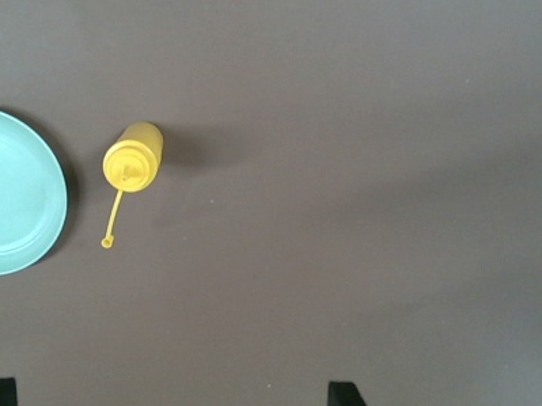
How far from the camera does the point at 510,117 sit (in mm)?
636

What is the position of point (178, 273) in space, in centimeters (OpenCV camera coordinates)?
(-11.5, 8.7, 64.3)

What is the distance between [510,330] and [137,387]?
49.5 centimetres

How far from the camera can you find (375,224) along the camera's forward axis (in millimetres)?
655

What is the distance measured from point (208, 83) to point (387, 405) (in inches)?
19.36

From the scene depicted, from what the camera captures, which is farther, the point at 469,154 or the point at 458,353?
the point at 458,353

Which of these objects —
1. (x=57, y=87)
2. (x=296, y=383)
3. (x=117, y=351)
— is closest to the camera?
(x=57, y=87)

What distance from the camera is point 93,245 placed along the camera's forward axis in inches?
24.33

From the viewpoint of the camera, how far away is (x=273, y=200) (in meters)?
0.630

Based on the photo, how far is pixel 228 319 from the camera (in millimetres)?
669

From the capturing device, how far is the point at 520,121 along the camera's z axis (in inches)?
25.19

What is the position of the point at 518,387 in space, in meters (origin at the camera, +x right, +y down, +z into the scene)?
(0.333, 0.251, 0.750)

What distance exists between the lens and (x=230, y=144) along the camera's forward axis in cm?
60.4

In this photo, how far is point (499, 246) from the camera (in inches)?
26.93

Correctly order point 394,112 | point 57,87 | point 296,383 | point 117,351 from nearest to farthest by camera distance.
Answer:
point 57,87
point 394,112
point 117,351
point 296,383

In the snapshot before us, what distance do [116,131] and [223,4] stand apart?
0.598ft

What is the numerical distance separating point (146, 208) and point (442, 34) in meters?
0.387

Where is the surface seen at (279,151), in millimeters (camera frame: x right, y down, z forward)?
(8, -60, 614)

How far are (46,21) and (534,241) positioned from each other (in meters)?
0.633

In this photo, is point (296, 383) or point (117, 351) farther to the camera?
point (296, 383)

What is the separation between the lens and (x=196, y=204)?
620 mm

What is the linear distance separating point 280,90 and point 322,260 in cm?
21.4

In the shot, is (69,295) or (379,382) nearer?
(69,295)
